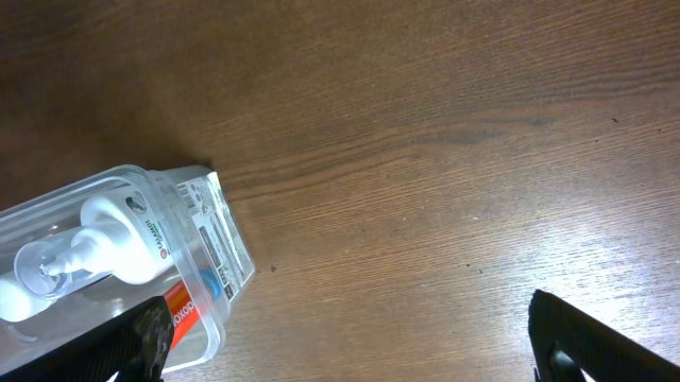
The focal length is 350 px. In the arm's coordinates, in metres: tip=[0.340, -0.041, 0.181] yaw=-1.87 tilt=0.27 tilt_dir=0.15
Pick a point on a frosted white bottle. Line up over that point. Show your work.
Frosted white bottle: at (117, 244)
Where the gripper would land: (366, 189)
Error right in the picture ≈ -0.134 m
Error up in the picture ≈ -0.015 m
Picture right, in the arm's axes = (cos(yaw), sin(yaw)) = (cos(-1.87), sin(-1.87)) = (-0.295, -0.956)
Picture up, in the arm's axes = (-sin(yaw), cos(yaw)) = (0.956, -0.295)
Move = error right × picture right + error up × picture up = -0.134 × (-0.295, -0.956) + (-0.015) × (0.956, -0.295) = (0.025, 0.133) m
Target = tip + move = (0.340, -0.041) + (0.025, 0.133) = (0.365, 0.092) m
Length of the move = √(0.025² + 0.133²) = 0.135 m
Lined up already (within 0.02 m)? 0.135 ≥ 0.02, so no
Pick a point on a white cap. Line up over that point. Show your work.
White cap: at (22, 306)
Where the gripper would land: (366, 189)
Error right in the picture ≈ -0.195 m
Error up in the picture ≈ -0.054 m
Picture right, in the arm's axes = (cos(yaw), sin(yaw)) = (cos(-1.87), sin(-1.87)) = (-0.295, -0.956)
Picture up, in the arm's axes = (-sin(yaw), cos(yaw)) = (0.956, -0.295)
Move = error right × picture right + error up × picture up = -0.195 × (-0.295, -0.956) + (-0.054) × (0.956, -0.295) = (0.006, 0.202) m
Target = tip + move = (0.340, -0.041) + (0.006, 0.202) = (0.346, 0.161) m
Length of the move = √(0.006² + 0.202²) = 0.202 m
Lined up already (within 0.02 m)? 0.202 ≥ 0.02, so no
